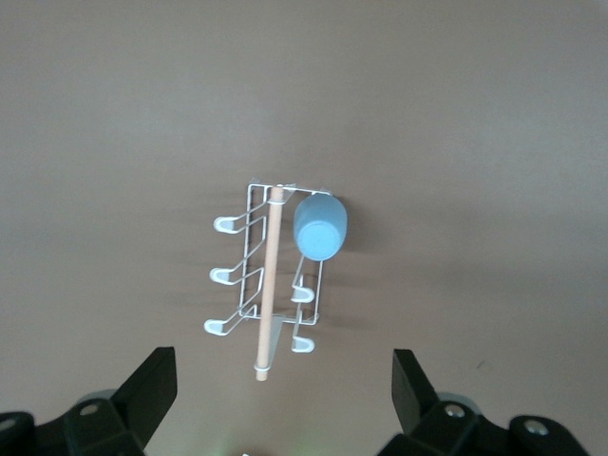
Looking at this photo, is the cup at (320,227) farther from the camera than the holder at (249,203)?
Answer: No.
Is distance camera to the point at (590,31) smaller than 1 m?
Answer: Yes.
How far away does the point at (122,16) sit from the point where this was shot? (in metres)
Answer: 0.565 m.
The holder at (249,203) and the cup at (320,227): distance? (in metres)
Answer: 0.200 m.
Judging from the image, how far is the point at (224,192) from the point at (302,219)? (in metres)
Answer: 0.198 m.
